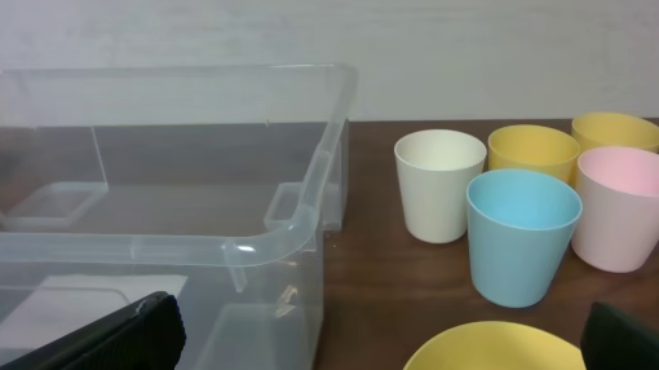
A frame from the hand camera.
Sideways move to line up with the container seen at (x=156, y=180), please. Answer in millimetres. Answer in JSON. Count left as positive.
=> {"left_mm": 245}
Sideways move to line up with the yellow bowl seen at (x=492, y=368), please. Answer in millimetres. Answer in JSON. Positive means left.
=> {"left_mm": -69}
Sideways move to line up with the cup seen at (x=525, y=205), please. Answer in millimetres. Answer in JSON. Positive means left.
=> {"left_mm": -113}
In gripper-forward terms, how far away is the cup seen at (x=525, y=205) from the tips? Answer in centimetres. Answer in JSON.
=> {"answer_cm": 21}
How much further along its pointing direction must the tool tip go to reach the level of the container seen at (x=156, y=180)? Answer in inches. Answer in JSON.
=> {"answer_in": 14}
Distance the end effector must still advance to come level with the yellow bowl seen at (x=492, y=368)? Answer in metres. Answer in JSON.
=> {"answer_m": 0.11}
